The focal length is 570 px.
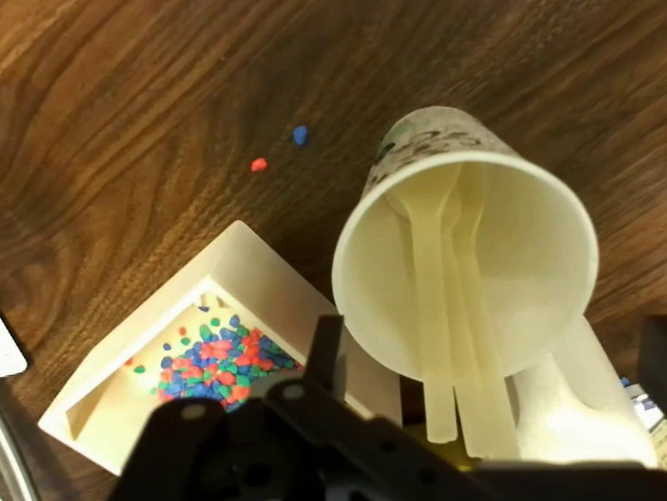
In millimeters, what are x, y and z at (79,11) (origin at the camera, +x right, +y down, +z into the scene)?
(-110, -105, 265)

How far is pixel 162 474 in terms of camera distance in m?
0.09

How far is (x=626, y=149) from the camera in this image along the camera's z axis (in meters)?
0.27

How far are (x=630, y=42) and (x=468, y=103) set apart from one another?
0.254 feet

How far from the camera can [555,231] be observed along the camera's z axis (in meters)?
0.20

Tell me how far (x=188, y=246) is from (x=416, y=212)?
0.14 metres

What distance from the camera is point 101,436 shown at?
12.56 inches

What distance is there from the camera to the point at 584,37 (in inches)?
9.92

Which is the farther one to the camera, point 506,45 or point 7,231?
point 7,231

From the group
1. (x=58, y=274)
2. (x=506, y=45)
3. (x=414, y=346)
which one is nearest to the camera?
(x=414, y=346)

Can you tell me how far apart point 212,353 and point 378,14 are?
20.9cm

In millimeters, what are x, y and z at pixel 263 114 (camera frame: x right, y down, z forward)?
(-33, -65, 280)

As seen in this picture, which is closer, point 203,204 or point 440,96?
point 440,96

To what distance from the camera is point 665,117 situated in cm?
26.5

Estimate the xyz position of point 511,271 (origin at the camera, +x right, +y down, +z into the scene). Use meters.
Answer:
(0.071, 0.008, 0.221)

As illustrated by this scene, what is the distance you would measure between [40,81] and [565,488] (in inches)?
11.17

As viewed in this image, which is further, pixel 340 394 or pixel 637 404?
pixel 637 404

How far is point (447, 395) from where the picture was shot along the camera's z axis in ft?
0.64

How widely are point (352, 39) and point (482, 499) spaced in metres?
0.23

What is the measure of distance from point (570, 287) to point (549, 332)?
0.065ft

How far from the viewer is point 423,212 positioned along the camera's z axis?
0.774 feet

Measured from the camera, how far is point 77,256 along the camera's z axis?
0.33 metres

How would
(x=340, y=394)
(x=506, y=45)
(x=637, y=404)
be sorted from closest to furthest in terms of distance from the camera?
1. (x=340, y=394)
2. (x=506, y=45)
3. (x=637, y=404)
